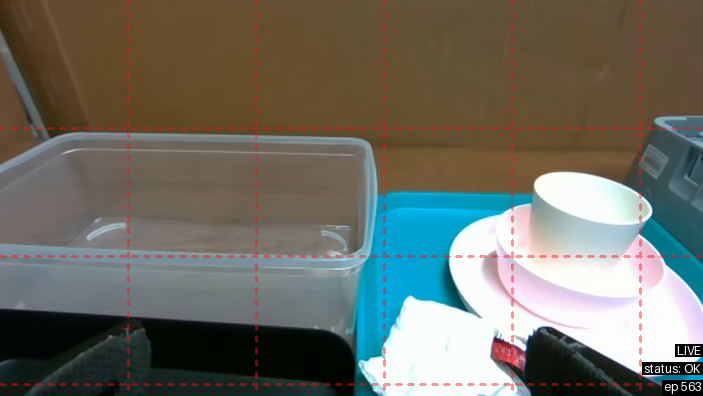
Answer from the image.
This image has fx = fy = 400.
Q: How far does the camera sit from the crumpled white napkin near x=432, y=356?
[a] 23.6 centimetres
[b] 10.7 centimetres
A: a
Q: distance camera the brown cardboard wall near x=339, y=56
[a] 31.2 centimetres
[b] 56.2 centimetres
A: b
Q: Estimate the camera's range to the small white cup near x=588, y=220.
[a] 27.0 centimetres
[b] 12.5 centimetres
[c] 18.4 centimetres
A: a
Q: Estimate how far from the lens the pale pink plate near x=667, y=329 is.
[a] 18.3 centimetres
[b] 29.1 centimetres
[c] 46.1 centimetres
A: b
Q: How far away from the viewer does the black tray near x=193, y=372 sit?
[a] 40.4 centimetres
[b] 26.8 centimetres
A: b
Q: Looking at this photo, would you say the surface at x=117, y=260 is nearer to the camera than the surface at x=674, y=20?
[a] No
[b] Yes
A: b
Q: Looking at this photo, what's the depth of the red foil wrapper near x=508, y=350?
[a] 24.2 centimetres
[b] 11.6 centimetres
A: a
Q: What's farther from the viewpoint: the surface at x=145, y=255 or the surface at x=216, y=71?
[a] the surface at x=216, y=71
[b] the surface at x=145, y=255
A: a
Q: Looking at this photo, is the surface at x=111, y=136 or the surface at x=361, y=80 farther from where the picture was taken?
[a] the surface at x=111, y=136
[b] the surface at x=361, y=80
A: b
